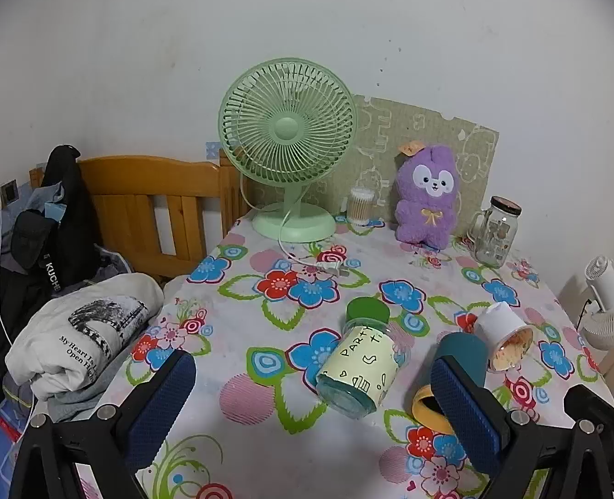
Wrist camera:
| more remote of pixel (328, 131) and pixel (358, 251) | Pixel (358, 251). |
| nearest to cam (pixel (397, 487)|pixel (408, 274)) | Pixel (397, 487). |
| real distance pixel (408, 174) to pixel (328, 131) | 22.7 centimeters. |
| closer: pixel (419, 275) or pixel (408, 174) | Pixel (419, 275). |
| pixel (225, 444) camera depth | 19.6 centimeters. |
